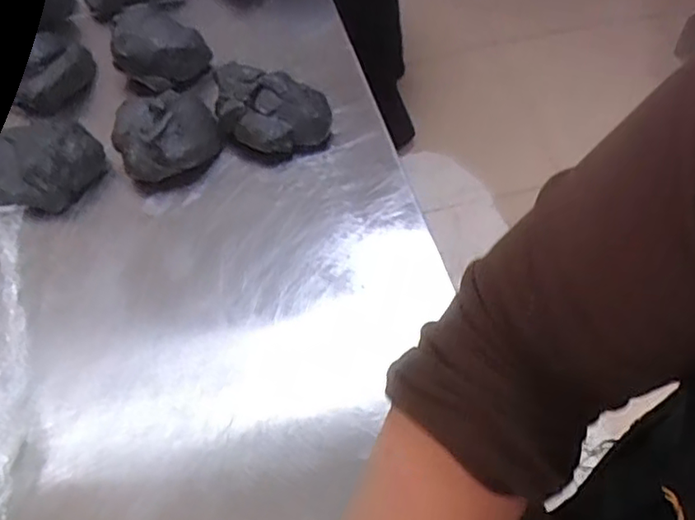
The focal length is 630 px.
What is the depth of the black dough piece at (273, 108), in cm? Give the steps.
Endpoints: (214, 109), (330, 109)
Physical size ≈ 10.0 cm
Size in the image = 330 − 214 = 116 px
Depth = focal length × physical size / size in the image = 630 × 10.0 / 116 = 54.3 cm
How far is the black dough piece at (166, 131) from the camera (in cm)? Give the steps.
Endpoints: (111, 138), (221, 138)
Physical size ≈ 9.4 cm
Size in the image = 221 − 111 = 110 px
Depth = focal length × physical size / size in the image = 630 × 9.4 / 110 = 53.8 cm
